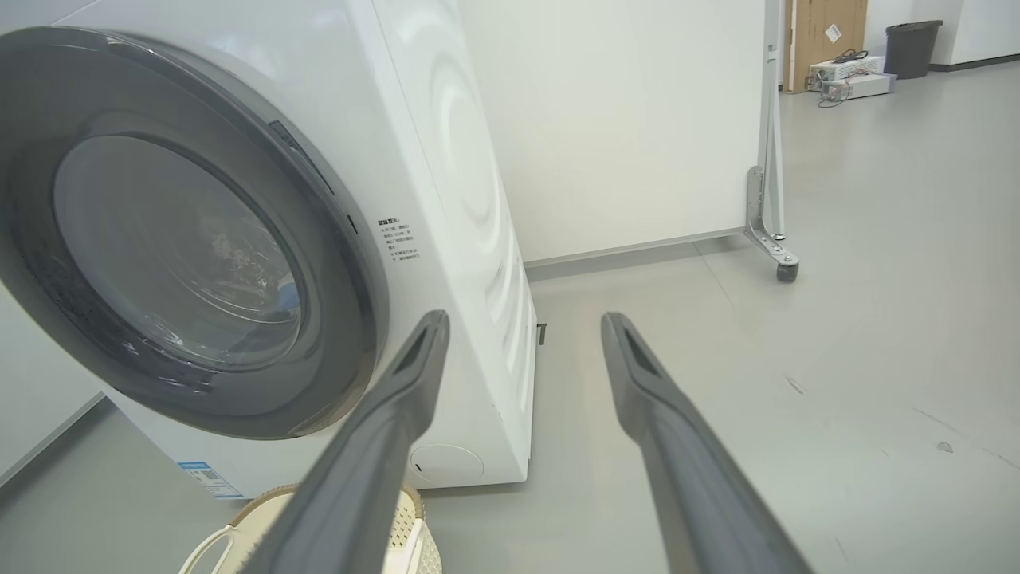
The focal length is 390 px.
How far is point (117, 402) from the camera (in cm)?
56.8
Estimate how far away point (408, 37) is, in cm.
37.7
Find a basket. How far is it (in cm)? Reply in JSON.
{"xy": [416, 551], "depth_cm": 41.8}
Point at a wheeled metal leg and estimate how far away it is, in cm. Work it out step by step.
Position in the image: (755, 232)
Edge pixels: (747, 185), (786, 282)
Size in pixels = √((786 − 747)² + (282 − 185)²) = 105 px
Physical size ≈ 24.9 cm
Distance from the camera = focal length × physical size / size in pixels = 390 × 24.9 / 105 = 92.5 cm
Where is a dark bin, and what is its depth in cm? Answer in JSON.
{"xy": [912, 37], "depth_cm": 194.3}
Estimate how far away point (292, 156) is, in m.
0.323
